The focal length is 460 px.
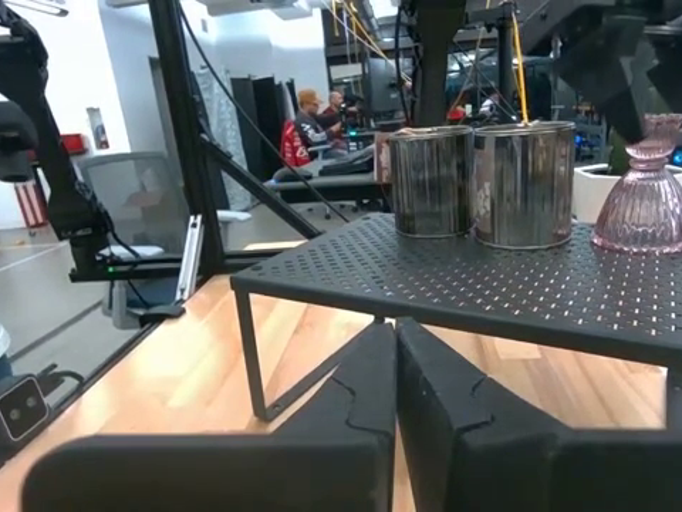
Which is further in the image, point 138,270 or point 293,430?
point 138,270

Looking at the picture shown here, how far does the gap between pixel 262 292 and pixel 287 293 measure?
0.086ft

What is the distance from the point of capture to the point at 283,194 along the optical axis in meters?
1.304

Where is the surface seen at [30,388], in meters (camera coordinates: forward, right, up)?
(0.421, -0.281, -0.121)

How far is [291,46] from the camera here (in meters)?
4.477

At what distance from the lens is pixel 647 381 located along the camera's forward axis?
399 mm

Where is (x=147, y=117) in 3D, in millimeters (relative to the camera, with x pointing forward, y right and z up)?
(4736, -1969, 1408)

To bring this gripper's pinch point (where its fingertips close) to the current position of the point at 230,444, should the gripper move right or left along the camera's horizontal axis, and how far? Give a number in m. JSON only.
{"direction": "left", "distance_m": 0.021}

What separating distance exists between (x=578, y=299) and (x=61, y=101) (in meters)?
4.957

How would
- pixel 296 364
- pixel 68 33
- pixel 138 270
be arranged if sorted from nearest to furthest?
pixel 296 364 < pixel 138 270 < pixel 68 33

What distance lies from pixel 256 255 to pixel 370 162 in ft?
2.154

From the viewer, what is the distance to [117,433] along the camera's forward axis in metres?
0.412

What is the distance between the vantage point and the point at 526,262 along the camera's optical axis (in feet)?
1.075

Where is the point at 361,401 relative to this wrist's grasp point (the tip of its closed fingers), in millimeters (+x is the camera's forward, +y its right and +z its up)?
(-43, -10, -1)

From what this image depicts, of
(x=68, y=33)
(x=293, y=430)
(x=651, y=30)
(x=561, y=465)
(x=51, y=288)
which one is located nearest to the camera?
(x=561, y=465)

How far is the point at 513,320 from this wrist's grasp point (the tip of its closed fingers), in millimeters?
158

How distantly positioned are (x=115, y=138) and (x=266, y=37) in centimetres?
176.6

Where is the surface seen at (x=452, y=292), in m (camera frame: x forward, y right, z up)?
(0.289, 0.070, -0.023)

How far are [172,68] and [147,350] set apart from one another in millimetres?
422

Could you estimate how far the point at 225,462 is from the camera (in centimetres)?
3.5

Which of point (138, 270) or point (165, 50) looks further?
point (138, 270)

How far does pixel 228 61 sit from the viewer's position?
465.6 centimetres

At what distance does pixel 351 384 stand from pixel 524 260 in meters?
0.289

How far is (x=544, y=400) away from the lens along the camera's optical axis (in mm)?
392

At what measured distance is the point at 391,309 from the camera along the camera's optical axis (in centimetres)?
28.6

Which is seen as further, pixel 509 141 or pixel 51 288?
pixel 51 288

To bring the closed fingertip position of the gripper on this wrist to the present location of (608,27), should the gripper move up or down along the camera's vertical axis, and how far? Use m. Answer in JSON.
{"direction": "up", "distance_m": 0.164}
